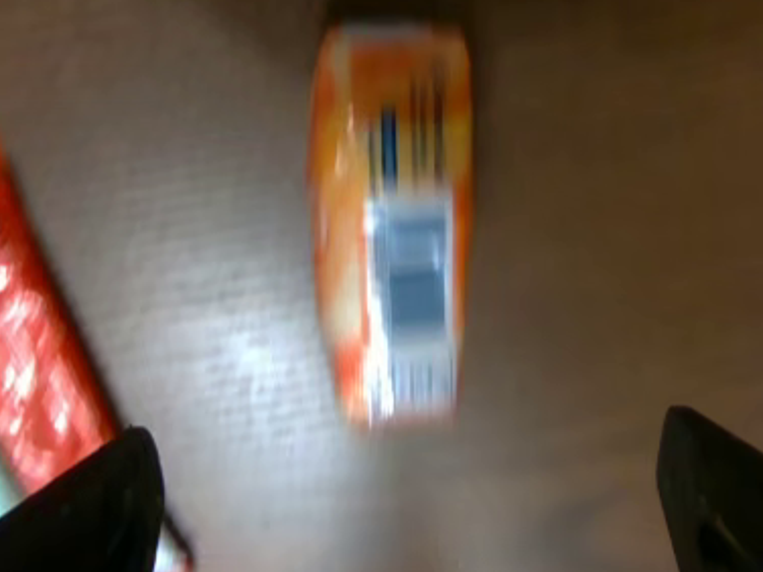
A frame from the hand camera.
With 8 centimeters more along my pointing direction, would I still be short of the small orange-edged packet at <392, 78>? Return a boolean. False
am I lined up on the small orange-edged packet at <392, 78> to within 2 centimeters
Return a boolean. False
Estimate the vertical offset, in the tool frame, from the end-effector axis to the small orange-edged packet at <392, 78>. Up 4.9 centimeters
